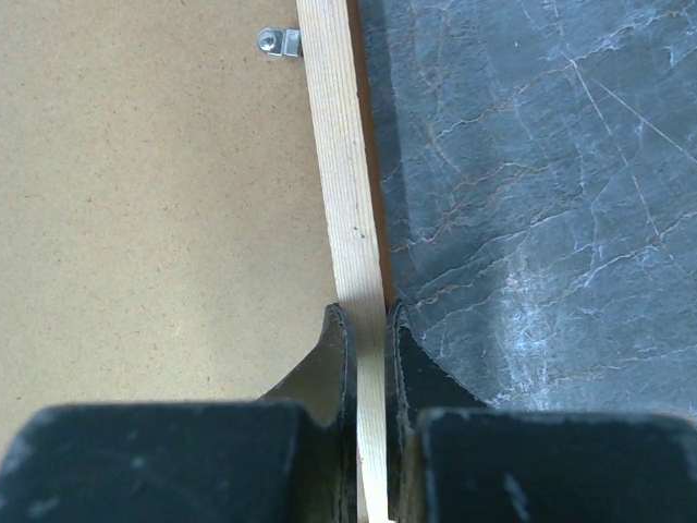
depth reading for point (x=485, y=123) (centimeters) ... 14.8
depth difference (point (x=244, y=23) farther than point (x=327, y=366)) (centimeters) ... 6.5
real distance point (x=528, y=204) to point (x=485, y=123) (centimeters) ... 2.9
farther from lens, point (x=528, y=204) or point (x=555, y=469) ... point (x=528, y=204)
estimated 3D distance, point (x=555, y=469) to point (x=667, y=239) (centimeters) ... 14.1
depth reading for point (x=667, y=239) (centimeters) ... 13.9
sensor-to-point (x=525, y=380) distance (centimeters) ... 15.5
